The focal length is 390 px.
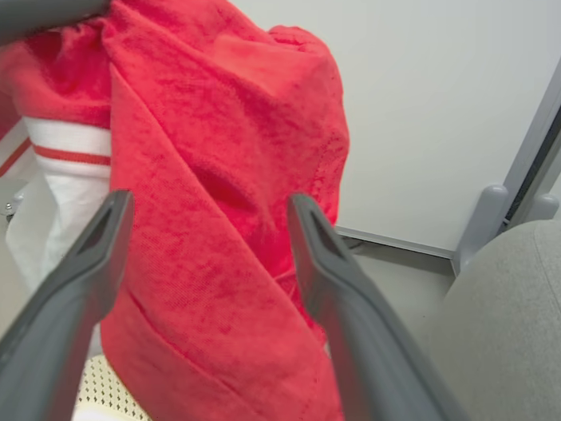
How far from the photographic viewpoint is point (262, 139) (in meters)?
0.139

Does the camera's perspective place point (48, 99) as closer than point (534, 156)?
Yes

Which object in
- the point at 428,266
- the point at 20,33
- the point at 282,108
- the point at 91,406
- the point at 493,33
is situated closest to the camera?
the point at 20,33

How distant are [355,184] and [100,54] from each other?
714 millimetres

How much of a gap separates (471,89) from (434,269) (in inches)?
16.16

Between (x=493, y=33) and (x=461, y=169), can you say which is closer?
(x=493, y=33)

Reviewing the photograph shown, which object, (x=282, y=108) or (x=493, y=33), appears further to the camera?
(x=493, y=33)

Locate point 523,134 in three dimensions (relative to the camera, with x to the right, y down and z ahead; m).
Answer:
(0.392, -0.125, 0.693)

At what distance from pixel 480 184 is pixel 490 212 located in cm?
6.0

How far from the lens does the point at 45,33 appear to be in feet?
0.367

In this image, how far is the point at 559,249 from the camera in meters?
0.446

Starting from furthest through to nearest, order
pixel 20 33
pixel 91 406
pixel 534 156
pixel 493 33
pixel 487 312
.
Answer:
pixel 534 156 > pixel 493 33 > pixel 91 406 > pixel 487 312 > pixel 20 33

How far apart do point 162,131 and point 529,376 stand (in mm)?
376

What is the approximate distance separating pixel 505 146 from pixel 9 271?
95.8 centimetres

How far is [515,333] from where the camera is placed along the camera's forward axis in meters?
0.398

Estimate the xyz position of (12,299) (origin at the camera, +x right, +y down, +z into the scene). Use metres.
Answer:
(-0.510, 0.174, 0.682)

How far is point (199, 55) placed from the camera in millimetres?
124

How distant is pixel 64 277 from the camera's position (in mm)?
66

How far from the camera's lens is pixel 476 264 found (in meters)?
0.531

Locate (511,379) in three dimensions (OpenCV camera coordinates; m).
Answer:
(0.195, 0.144, 0.374)

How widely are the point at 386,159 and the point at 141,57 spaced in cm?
68.6

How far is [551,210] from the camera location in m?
0.752

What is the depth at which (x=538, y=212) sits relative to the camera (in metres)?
0.756
